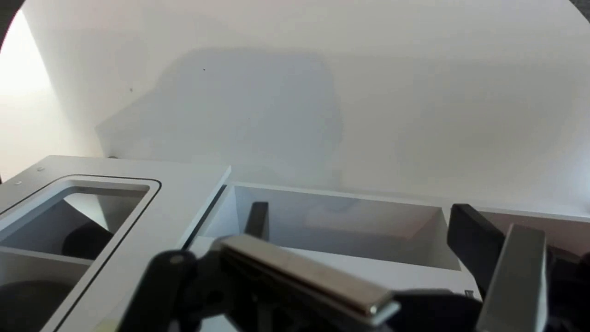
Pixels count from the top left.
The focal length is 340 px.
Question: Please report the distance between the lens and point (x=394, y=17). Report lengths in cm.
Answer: 35.1 cm.

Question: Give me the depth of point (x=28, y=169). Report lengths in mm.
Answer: Somewhere near 418 mm.

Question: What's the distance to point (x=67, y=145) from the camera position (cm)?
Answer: 52.4 cm.

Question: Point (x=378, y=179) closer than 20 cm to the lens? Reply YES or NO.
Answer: NO

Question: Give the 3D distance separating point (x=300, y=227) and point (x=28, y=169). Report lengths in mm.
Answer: Roughly 343 mm in a straight line.

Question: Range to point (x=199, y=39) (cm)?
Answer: Roughly 40.1 cm from the viewpoint.

